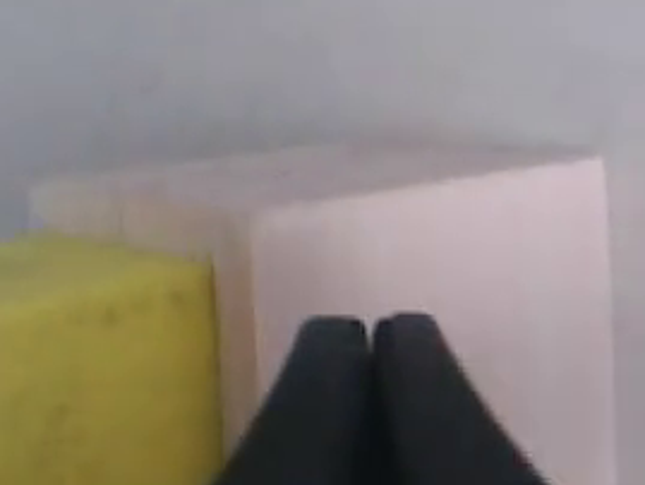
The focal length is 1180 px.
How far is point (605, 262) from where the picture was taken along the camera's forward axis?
21.8cm

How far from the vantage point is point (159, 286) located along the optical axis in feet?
0.559

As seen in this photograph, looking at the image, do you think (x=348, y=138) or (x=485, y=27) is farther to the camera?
(x=348, y=138)

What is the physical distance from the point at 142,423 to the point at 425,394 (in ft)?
0.259

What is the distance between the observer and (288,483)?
0.088 m

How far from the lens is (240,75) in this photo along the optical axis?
311 millimetres

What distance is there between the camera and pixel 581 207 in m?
0.212

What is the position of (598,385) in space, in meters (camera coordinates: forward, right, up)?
(0.222, 0.051, -0.026)

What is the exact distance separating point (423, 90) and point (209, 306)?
9.4 cm

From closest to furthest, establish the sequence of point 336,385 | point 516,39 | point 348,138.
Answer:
point 336,385, point 516,39, point 348,138

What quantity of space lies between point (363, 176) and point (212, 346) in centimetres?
4.6

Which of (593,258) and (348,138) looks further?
(348,138)

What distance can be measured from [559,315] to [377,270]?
0.045 m

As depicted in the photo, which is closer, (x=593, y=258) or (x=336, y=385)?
(x=336, y=385)

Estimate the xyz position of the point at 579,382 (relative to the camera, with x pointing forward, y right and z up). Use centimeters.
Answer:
(21.8, 4.6, -2.5)

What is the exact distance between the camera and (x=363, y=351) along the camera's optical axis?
4.33 inches

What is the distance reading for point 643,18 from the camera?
0.658ft

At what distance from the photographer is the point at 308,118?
289mm

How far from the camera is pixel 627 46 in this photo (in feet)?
0.673

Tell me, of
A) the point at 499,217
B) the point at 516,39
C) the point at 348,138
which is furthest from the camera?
the point at 348,138

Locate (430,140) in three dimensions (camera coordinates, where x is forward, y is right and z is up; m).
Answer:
(0.254, 0.023, 0.022)

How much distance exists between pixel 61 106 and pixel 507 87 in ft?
0.718

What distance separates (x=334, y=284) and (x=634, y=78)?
0.069 meters
